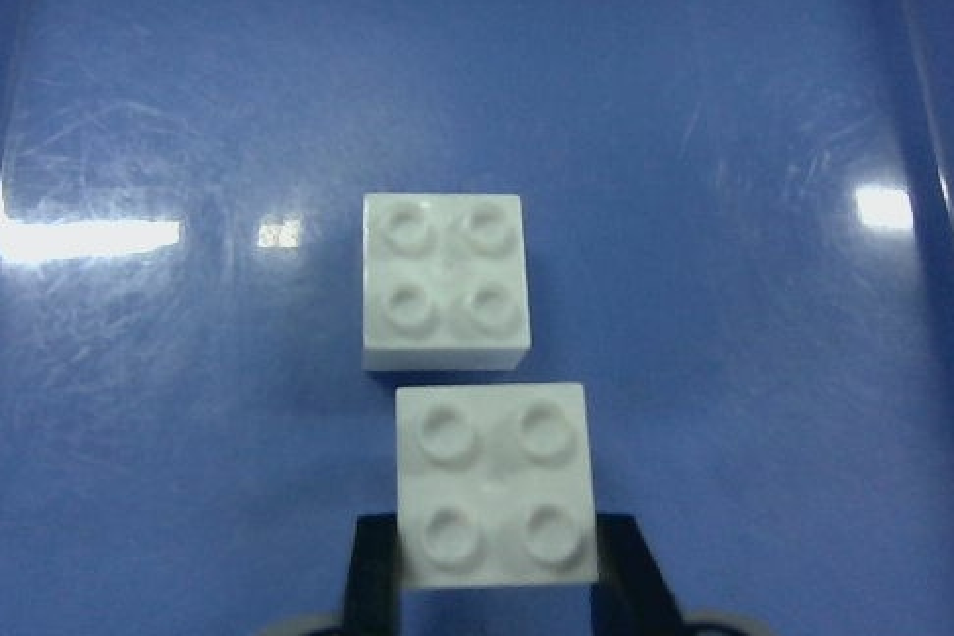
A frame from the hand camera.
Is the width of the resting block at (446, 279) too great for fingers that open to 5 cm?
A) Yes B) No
B
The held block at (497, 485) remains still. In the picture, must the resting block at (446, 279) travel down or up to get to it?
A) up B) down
B
